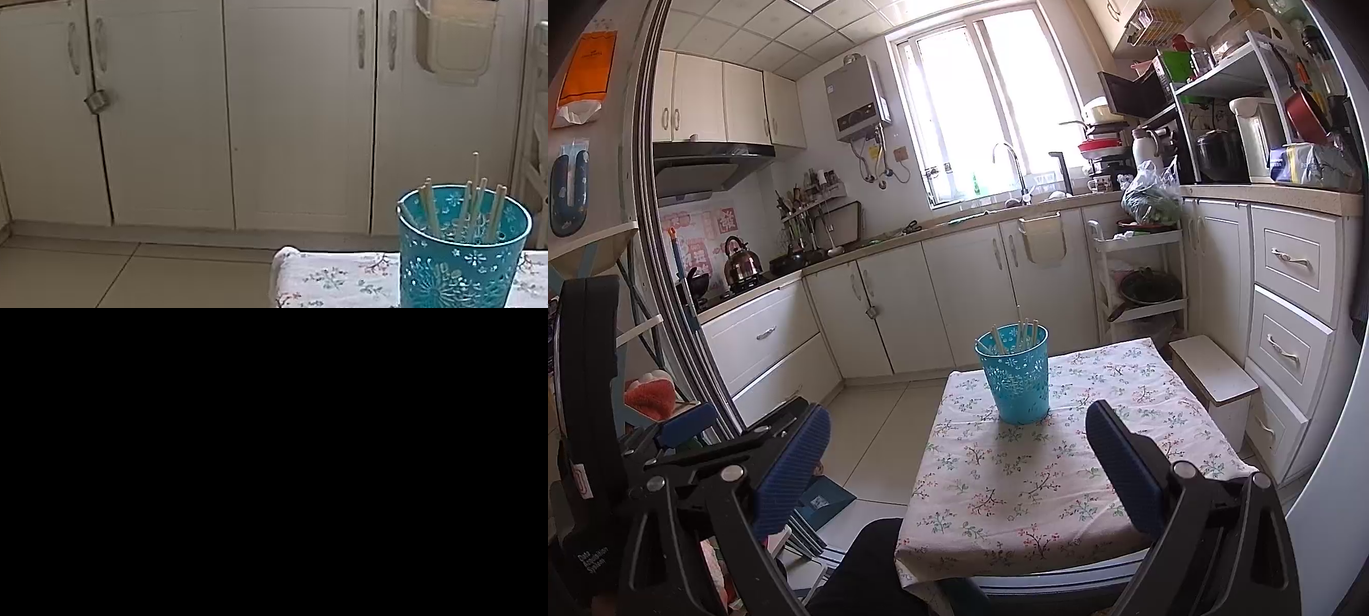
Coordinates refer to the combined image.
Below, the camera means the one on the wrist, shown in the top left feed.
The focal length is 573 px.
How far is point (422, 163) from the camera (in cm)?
142.1
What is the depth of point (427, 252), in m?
0.500
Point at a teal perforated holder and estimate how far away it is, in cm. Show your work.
Position in the image: (454, 292)
Opposite edges: (399, 279), (510, 286)
Apparent size = √((510 - 399)² + (286 - 279)²) = 111 px
Physical size ≈ 10.7 cm
Depth = focal length × physical size / apparent size = 573 × 10.7 / 111 = 55.2 cm
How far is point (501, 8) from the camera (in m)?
1.225
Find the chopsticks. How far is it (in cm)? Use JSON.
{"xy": [471, 204], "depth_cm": 57.9}
